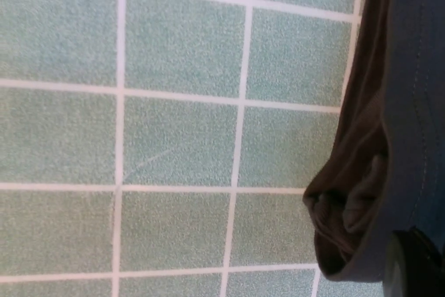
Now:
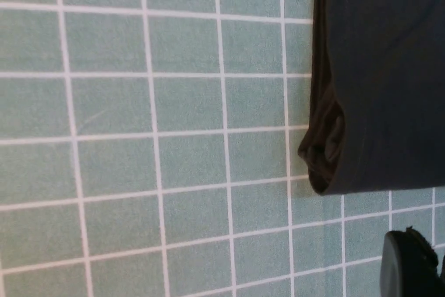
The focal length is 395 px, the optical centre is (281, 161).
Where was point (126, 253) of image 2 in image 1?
out of view
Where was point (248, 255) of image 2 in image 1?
out of view
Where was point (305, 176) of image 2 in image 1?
hidden
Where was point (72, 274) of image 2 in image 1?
out of view
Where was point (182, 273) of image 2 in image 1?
out of view
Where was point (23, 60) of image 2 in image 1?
[55, 63]
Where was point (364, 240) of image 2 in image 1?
out of view
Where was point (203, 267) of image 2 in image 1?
out of view
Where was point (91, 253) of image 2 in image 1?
out of view
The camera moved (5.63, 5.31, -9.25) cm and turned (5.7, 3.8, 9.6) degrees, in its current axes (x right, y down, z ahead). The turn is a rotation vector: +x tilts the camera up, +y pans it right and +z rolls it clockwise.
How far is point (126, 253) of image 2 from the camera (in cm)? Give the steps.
Match in image 1: out of view, so can't triangulate
Estimated depth ≈ 26.6 cm
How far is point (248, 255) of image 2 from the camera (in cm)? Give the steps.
Match in image 1: out of view, so can't triangulate
Estimated depth ≈ 29.7 cm
